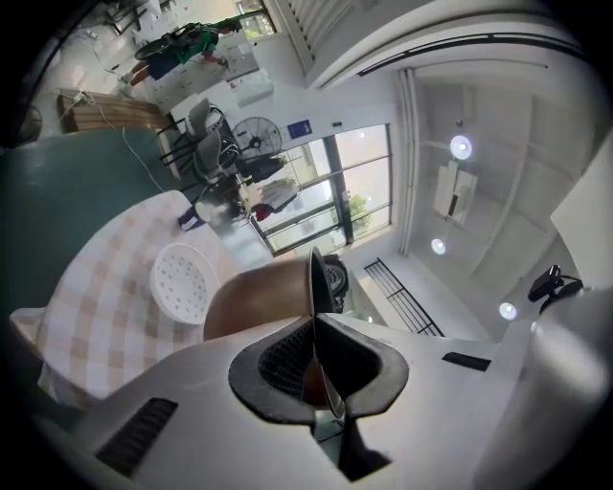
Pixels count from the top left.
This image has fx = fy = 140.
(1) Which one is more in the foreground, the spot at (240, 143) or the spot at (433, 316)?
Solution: I'd say the spot at (240, 143).
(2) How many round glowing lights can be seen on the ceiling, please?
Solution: Three lights.
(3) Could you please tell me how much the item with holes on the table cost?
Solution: Sorry, the photo can't show its price.
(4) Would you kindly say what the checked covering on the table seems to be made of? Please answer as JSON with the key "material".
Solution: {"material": "fabric"}
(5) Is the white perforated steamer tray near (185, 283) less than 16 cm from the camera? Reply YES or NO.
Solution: NO.
